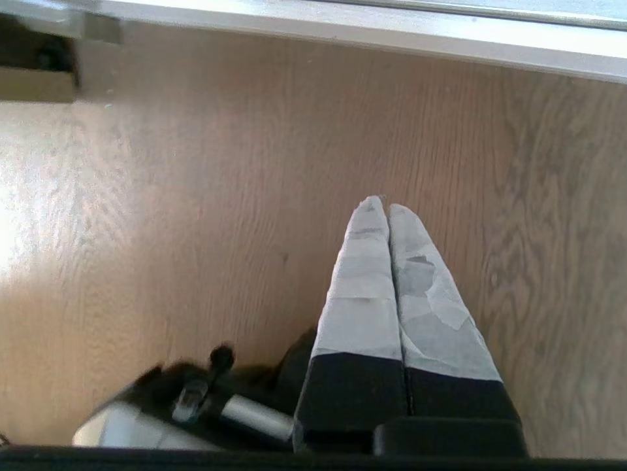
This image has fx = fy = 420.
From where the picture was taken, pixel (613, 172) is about 15.2 inches away.
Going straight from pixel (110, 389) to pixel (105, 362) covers 2.5 inches.
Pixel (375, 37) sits 16.2 inches from the camera.
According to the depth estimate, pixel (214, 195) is 24.5 inches from the camera.
